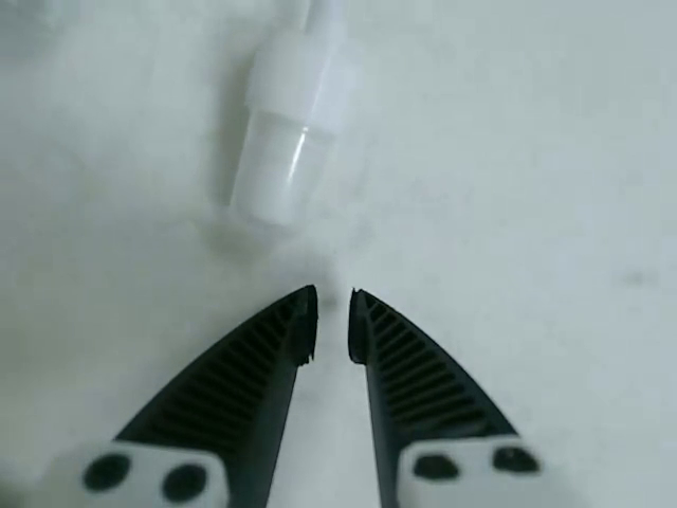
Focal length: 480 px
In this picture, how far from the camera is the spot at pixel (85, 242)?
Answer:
12.1 centimetres
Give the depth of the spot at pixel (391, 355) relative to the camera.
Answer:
10.7 centimetres
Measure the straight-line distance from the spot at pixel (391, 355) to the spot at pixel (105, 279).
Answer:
7.7 centimetres
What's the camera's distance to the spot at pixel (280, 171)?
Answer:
11.2 centimetres
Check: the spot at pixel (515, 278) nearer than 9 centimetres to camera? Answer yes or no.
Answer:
No
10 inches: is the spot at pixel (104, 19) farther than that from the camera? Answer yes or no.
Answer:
No
